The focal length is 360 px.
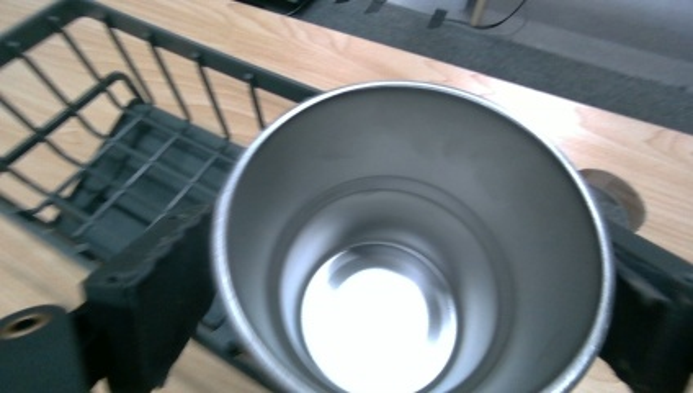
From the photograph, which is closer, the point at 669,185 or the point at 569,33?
the point at 669,185

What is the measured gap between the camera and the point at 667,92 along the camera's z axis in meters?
1.226

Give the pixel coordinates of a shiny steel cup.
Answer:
(409, 238)

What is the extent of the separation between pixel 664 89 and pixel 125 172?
1660 mm

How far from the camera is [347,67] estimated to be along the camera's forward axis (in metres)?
0.291

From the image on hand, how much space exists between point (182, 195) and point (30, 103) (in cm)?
19.1

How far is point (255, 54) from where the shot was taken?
0.298 metres

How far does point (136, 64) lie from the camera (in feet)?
0.954

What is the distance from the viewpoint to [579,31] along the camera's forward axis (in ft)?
4.565

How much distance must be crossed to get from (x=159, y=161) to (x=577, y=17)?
178.1 centimetres

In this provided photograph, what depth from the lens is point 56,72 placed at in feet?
0.938

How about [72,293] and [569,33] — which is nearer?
[72,293]

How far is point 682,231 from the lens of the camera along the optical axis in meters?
0.214

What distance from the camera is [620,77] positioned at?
4.140 feet

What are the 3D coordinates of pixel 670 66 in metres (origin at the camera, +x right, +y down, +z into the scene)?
(1.194, -0.480, 1.293)

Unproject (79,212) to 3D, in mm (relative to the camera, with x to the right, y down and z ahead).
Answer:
(-140, 8, 186)

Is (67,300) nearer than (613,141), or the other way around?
(67,300)

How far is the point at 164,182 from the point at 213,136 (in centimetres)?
3.6
